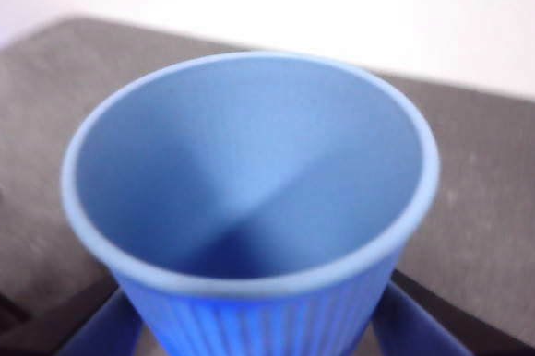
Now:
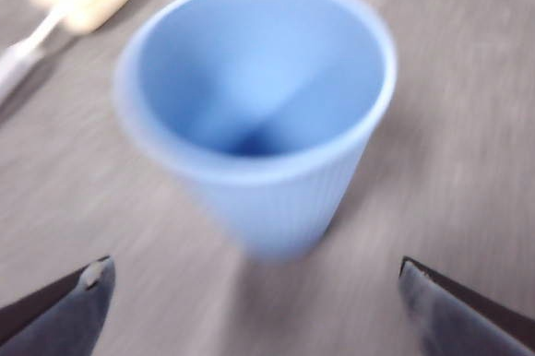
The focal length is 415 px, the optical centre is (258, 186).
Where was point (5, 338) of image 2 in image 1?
on the gripper
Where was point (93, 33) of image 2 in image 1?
hidden
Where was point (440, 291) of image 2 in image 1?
on the gripper
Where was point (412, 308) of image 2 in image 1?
on the gripper
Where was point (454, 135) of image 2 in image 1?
hidden
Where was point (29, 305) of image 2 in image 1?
on the gripper
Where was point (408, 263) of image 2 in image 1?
on the gripper
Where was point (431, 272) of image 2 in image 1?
on the gripper
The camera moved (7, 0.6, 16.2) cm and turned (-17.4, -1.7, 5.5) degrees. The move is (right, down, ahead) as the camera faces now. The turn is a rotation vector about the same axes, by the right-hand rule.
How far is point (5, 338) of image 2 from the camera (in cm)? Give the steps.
Same point in image 1: it moves with the camera, so can't triangulate
Depth by eye ≈ 8.1 cm
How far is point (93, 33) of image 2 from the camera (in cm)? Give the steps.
Same point in image 1: hidden, so can't triangulate
Depth by eye ≈ 29.6 cm
